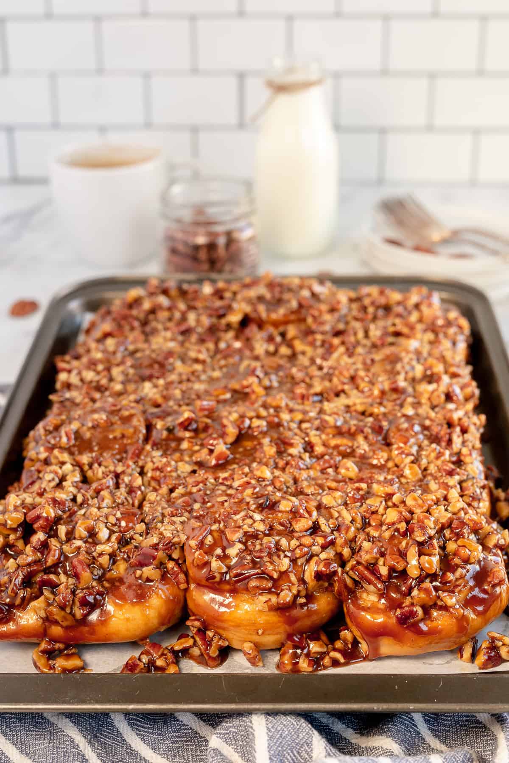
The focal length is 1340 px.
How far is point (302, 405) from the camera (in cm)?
88.0
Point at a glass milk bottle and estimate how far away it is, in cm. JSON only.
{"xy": [296, 164], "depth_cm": 114.2}
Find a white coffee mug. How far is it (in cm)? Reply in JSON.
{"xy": [109, 201], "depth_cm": 114.4}
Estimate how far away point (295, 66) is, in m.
1.113
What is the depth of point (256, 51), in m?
1.256
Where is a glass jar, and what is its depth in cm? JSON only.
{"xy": [208, 226], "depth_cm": 108.5}
